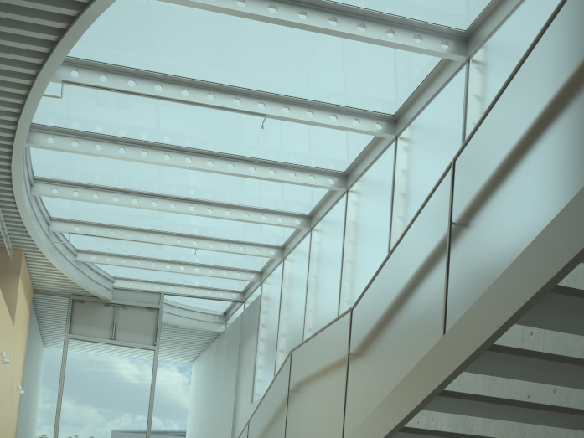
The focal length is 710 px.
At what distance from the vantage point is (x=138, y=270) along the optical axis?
52.7ft

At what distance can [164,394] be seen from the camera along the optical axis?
15920 millimetres

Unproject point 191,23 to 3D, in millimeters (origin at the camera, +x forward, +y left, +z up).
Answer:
(8043, 1000, 1842)

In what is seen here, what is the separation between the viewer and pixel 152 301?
16674 millimetres

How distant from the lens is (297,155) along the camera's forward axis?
35.1 ft

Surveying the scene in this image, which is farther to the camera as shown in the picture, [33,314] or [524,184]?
[33,314]

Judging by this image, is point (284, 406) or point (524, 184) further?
point (284, 406)

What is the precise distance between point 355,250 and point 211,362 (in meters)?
7.38

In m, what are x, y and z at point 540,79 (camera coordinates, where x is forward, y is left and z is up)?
(3.51, -1.10, 0.58)

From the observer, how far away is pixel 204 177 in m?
11.5

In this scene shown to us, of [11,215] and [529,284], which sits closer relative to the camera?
[529,284]

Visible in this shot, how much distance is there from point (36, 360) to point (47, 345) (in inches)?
16.2

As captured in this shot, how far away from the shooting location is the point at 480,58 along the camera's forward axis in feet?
25.8

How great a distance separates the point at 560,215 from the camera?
3024 millimetres

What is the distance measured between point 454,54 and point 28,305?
419 inches

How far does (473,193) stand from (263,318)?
11.5 meters

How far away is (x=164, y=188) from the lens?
11.8 meters

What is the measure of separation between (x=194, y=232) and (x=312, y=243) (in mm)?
2449

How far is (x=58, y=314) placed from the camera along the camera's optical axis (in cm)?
1594

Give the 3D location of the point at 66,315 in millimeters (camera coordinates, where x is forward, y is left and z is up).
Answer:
(15980, 5014, -2062)

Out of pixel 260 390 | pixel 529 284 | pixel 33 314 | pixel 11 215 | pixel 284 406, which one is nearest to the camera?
pixel 529 284

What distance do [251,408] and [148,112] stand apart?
7.05 m

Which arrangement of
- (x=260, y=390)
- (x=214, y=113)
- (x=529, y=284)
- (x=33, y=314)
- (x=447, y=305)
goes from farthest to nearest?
(x=33, y=314)
(x=260, y=390)
(x=214, y=113)
(x=447, y=305)
(x=529, y=284)
